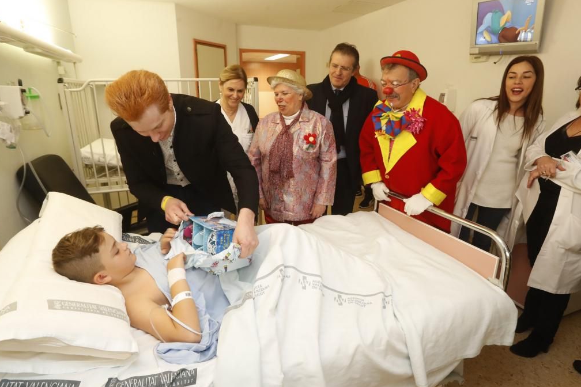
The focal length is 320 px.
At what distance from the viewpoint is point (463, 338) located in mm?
1284

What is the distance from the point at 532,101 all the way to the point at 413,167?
90cm

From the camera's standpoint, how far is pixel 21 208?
2.09m

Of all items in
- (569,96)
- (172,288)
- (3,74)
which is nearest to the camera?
(172,288)

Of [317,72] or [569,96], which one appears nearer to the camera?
[569,96]

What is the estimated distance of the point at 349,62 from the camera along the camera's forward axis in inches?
93.6

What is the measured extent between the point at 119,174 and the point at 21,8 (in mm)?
1443

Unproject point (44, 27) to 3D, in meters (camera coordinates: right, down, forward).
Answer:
(-2.19, -1.47, 2.79)

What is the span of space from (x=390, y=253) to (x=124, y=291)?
1.23 meters

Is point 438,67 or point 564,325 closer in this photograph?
point 564,325

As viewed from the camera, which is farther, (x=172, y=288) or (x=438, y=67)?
(x=438, y=67)

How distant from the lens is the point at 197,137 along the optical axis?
5.22 ft

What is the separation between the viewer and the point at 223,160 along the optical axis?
5.55 ft

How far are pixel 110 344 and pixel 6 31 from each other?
170cm

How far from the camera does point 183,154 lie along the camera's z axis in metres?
1.61

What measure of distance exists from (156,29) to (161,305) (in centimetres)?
408

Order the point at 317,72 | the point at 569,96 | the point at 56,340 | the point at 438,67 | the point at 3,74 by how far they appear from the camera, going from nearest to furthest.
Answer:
the point at 56,340
the point at 3,74
the point at 569,96
the point at 438,67
the point at 317,72

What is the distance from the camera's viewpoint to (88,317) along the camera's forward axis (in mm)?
1035

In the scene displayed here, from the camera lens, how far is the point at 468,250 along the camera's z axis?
1527 millimetres

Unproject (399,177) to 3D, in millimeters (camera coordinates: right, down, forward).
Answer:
(692, -104, 2023)

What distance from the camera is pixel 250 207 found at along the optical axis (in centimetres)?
151

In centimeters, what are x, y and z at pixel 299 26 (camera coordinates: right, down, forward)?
(16, -310, 579)

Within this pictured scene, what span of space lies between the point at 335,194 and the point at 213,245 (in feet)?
4.68
